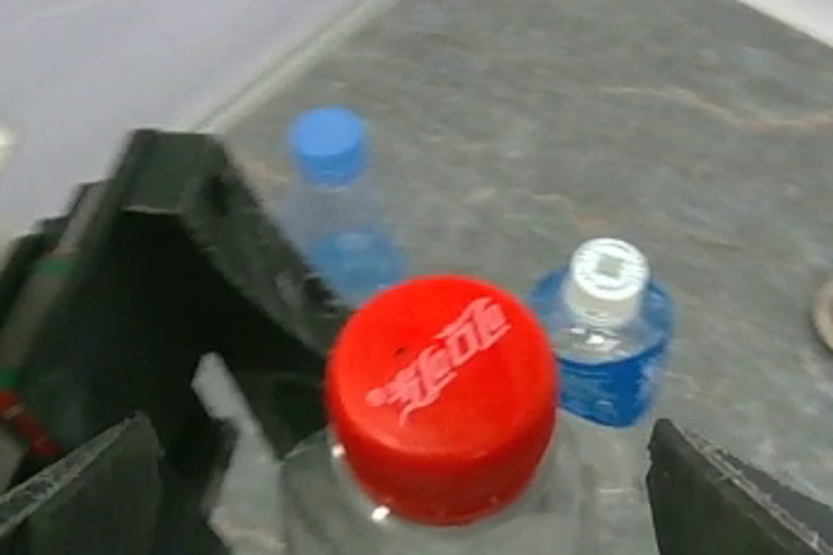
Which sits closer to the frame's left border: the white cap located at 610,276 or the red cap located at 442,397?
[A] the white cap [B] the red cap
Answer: B
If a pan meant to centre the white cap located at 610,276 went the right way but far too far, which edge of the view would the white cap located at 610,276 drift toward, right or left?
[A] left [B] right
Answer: A
